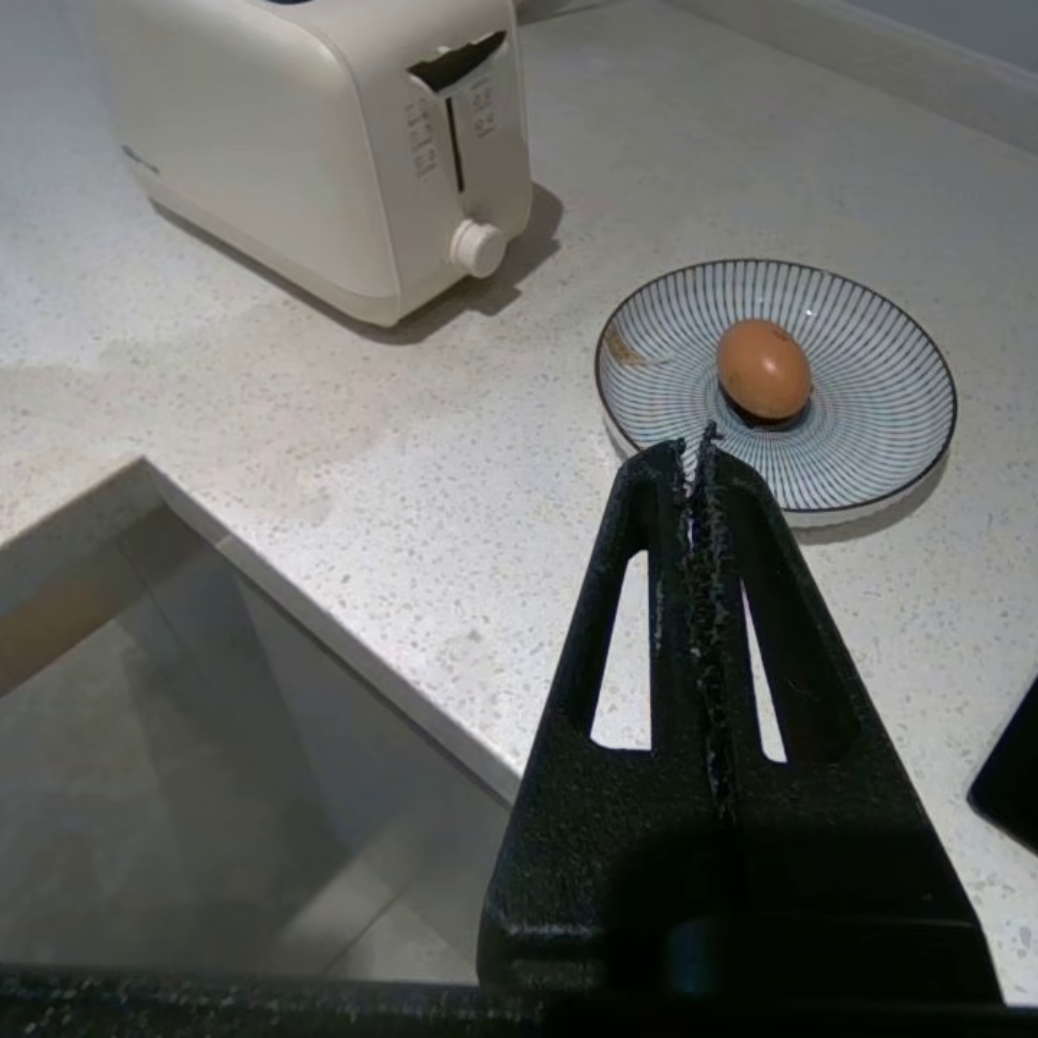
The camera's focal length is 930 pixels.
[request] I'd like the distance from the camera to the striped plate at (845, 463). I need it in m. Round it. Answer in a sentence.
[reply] The striped plate at (845, 463) has a depth from the camera of 0.47 m.
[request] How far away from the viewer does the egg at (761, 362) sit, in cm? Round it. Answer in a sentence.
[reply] The egg at (761, 362) sits 46 cm from the camera.
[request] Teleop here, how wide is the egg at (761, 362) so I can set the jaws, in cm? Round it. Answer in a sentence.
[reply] Side to side, the width of the egg at (761, 362) is about 5 cm.
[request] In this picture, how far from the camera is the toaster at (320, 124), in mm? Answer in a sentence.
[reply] In camera coordinates, the toaster at (320, 124) has a depth of 410 mm.
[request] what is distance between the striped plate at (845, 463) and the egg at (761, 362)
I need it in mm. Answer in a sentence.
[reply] As the crow flies, the striped plate at (845, 463) to the egg at (761, 362) is 66 mm.
